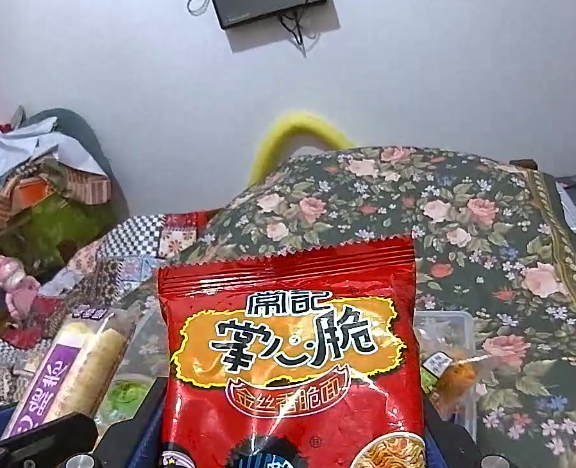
Prompt: Find the real distance, not the image one, between the box at column 456, row 326 and the spot at pixel column 294, row 235.
Response: 36.8 cm

Prompt: Find the real distance, not the image one, between the spot at pixel column 417, row 25 and the red noodle snack bag at column 289, row 442.
Response: 147.0 cm

Prompt: Find the real distance, not the image one, between the spot at pixel column 437, row 165 and the spot at pixel column 365, row 7.
Response: 91.1 cm

Prompt: Find the real distance, not the image one, between the spot at pixel column 411, row 347 and the spot at pixel column 521, row 184.
Response: 56.4 cm

Prompt: Say which is more distant from the camera: the box at column 456, row 326 or the red noodle snack bag at column 289, row 442.
Response: the box

Prompt: distance camera the spot at pixel column 294, row 235
Response: 58.1 cm

Prompt: Depth estimate for the spot at pixel column 521, row 184, please.
Response: 54.1 cm

Prompt: For this image, determine the depth of the spot at pixel column 358, row 212.
Response: 59.9 cm

